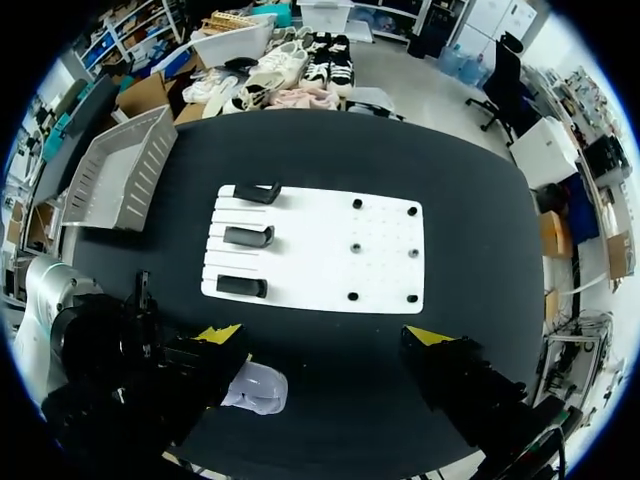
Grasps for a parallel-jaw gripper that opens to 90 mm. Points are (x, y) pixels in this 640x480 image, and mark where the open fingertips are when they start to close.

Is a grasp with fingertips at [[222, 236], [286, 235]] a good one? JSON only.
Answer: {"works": true}

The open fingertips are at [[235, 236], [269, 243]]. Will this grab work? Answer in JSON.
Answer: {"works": false, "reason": "too_narrow"}

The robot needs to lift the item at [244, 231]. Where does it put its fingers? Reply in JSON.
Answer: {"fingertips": [[251, 256], [254, 223]]}

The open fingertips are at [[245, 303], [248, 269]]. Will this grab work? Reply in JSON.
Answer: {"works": true}

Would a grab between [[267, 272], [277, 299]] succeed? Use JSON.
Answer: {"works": true}

